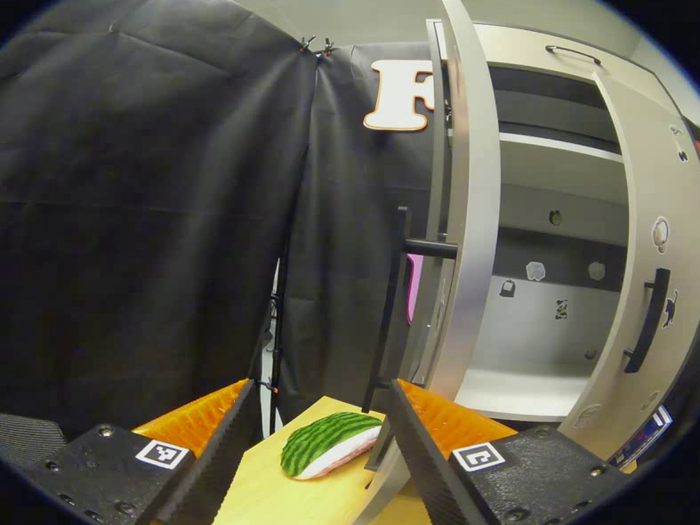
Query: Distance to the spot at (x=482, y=369) exceeds distance to the spot at (x=471, y=440) by how much?
Options: 20.4 cm | 41.5 cm | 170.9 cm | 84.2 cm
Result: 41.5 cm
Query: From the camera, how far is the watermelon-patterned coaster at (x=327, y=442)?
Options: 24.5 cm | 159.0 cm | 85.3 cm | 45.7 cm
Result: 45.7 cm
Query: I'd like the distance from the camera to the spot at (x=246, y=189).
Options: 9.2 cm | 31.6 cm | 58.6 cm | 17.1 cm
Result: 58.6 cm
Query: Please compute the straight-line distance between the watermelon-patterned coaster at (x=327, y=442) and the spot at (x=142, y=254).
Options: 90.1 cm | 52.6 cm | 18.0 cm | 30.8 cm
Result: 52.6 cm
Query: Along the viewing direction, how far away is the spot at (x=554, y=269)?
Options: 34.2 cm | 22.8 cm | 51.3 cm
Result: 51.3 cm
Query: Judge whether the spot at (x=195, y=133) lies more than 80 cm away from the camera.
Options: No | Yes
Result: No
Query: Camera-to-spot at (x=269, y=375) range?
Options: 7.6 cm | 16.5 cm | 78.0 cm | 35.9 cm
Result: 78.0 cm
Query: distance camera the spot at (x=142, y=254)
Options: 19.3 cm | 38.4 cm
Result: 38.4 cm
